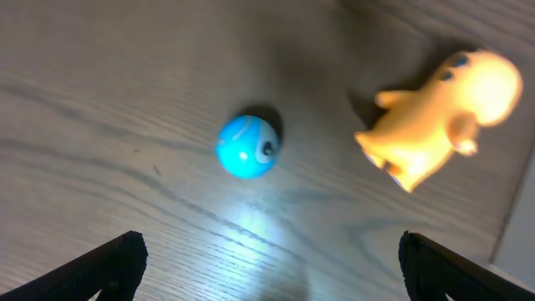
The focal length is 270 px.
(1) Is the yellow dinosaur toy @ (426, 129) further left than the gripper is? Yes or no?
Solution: no
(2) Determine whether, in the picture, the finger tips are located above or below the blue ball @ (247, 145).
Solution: below
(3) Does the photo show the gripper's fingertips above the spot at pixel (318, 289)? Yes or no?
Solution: yes
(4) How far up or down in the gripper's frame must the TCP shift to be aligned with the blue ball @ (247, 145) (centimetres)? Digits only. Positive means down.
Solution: 2.7
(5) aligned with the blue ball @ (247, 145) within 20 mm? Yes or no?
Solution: no
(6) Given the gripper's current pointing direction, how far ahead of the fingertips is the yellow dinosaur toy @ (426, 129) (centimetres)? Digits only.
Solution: 13.7
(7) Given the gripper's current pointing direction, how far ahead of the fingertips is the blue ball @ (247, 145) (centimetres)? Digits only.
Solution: 14.2
